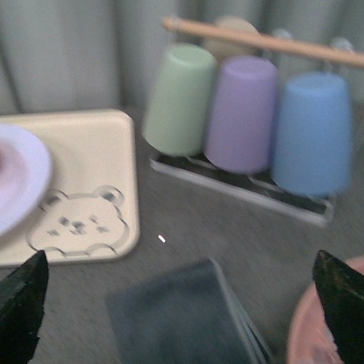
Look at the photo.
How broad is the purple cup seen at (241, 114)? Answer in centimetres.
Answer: ~6.6 centimetres.
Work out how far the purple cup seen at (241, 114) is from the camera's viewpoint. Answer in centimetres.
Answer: ~35.2 centimetres.
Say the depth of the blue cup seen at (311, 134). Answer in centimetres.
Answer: ~32.8 centimetres.
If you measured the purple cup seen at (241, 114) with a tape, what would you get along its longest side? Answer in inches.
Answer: ~4.8 inches.
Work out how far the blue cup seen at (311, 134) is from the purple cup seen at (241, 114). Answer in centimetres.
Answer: ~6.9 centimetres.
